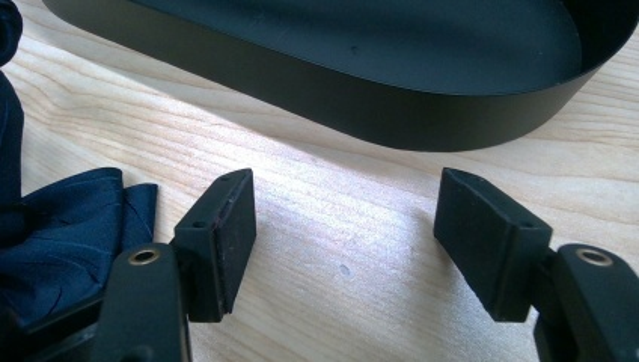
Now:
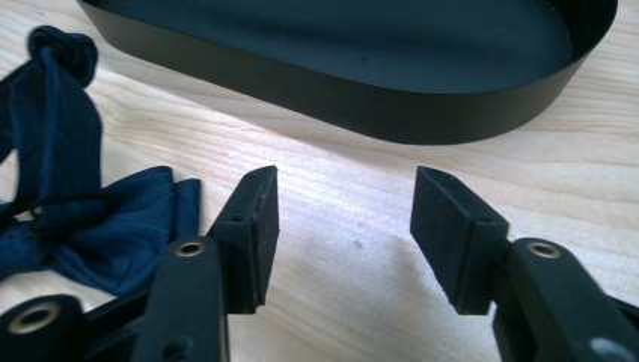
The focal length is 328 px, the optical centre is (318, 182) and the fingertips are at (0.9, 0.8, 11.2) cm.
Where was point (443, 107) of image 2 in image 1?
[450, 110]
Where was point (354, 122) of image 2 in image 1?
[344, 122]
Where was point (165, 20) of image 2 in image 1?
out of view
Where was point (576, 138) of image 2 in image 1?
[587, 149]
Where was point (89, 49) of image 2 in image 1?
[8, 13]
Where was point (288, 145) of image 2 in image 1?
[265, 145]
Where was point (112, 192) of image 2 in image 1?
[39, 200]
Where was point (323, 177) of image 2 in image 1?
[305, 185]
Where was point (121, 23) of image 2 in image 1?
out of view
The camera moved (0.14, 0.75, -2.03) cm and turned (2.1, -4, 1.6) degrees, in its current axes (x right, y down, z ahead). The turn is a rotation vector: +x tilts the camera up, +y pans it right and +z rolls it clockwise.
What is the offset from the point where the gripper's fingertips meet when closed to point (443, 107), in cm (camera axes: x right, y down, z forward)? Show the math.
Match in image 1: (450, 110)
Lens distortion: small
Without the rotation = (450, 110) rotated by (-2.1, 4, -1.6) degrees = (474, 116)
Shift in x = 474 - 443 = 31 px
Pixels from centre = 474 - 318 = 156 px
Depth = (focal length * move right - pixels from centre * move ahead) / shift = (328 * 0.14 - 156 * (-2.03)) / 31 = (45.92 - (-316.68)) / 31 = 362.6 / 31 = 11.7 cm
Right of the camera = (x - centre x) * depth / focal length = (443 - 318) * 11.7 / 328 = 4.5 cm
Down from the camera = (y - centre y) * depth / focal length = (107 - 182) * 11.7 / 328 = -2.7 cm
From the fingertips = (right, down, depth) - fingertips = (4.5, -2.7, 11.7) - (0.9, 0.8, 11.2) = (3.6, -3.5, 0.5) cm
Between the fingers? no
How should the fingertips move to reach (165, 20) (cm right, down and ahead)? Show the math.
Match in image 1: out of view, so can't triangulate
Depth ~ 20.1 cm
Right of the camera = (x - centre x) * depth / focal length = (165 - 318) * 20.1 / 328 = -9.4 cm
Down from the camera = (y - centre y) * depth / focal length = (20 - 182) * 20.1 / 328 = -9.9 cm
From the fingertips = (right, down, depth) - fingertips = (-9.4, -9.9, 20.1) - (0.9, 0.8, 11.2) = (-10.3, -10.7, 8.9) cm
Between the fingers? no
